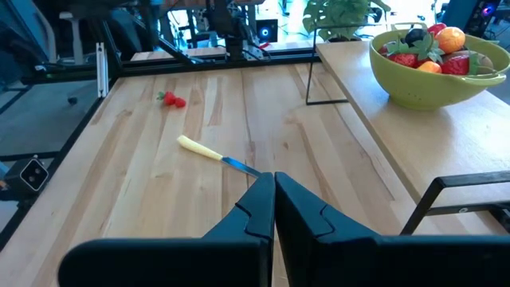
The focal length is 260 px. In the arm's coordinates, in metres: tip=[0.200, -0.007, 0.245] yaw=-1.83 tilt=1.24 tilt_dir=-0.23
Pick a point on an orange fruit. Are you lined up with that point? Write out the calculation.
Orange fruit: at (450, 37)
Where the gripper would land if lowered straight down: below the image
Offset right in the image ≈ 0.209 m
Offset up in the image ≈ 0.228 m
Image right, in the arm's axes = (cos(yaw), sin(yaw)) = (cos(-1.83), sin(-1.83)) = (-0.256, -0.967)
Image up, in the arm's axes = (-sin(yaw), cos(yaw)) = (0.967, -0.256)
Move = offset right × image right + offset up × image up = 0.209 × (-0.256, -0.967) + 0.228 × (0.967, -0.256) = (0.167, -0.260) m
Target = tip + move = (0.200, -0.007) + (0.167, -0.260) = (0.367, -0.267) m
Distance to move = √(0.167² + (-0.260)²) = 0.309 m
Lined up (within 0.02 m)? 0.309 ≥ 0.02, so no
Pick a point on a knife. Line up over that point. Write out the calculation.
Knife: at (190, 144)
Where the gripper would land if lowered straight down: below the image
Offset right in the image ≈ -0.158 m
Offset up in the image ≈ 0.319 m
Image right, in the arm's axes = (cos(yaw), sin(yaw)) = (cos(-1.83), sin(-1.83)) = (-0.256, -0.967)
Image up, in the arm's axes = (-sin(yaw), cos(yaw)) = (0.967, -0.256)
Move = offset right × image right + offset up × image up = -0.158 × (-0.256, -0.967) + 0.319 × (0.967, -0.256) = (0.349, 0.071) m
Target = tip + move = (0.200, -0.007) + (0.349, 0.071) = (0.549, 0.064) m
Distance to move = √(0.349² + 0.071²) = 0.356 m
Lined up already (within 0.02 m)? 0.356 ≥ 0.02, so no
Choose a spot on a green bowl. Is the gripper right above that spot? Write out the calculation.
Green bowl: at (420, 90)
Where the gripper would land if lowered straight down: below the image
Offset right in the image ≈ 0.171 m
Offset up in the image ≈ 0.188 m
Image right, in the arm's axes = (cos(yaw), sin(yaw)) = (cos(-1.83), sin(-1.83)) = (-0.256, -0.967)
Image up, in the arm's axes = (-sin(yaw), cos(yaw)) = (0.967, -0.256)
Move = offset right × image right + offset up × image up = 0.171 × (-0.256, -0.967) + 0.188 × (0.967, -0.256) = (0.138, -0.213) m
Target = tip + move = (0.200, -0.007) + (0.138, -0.213) = (0.338, -0.220) m
Distance to move = √(0.138² + (-0.213)²) = 0.254 m
Lined up (within 0.02 m)? 0.254 ≥ 0.02, so no
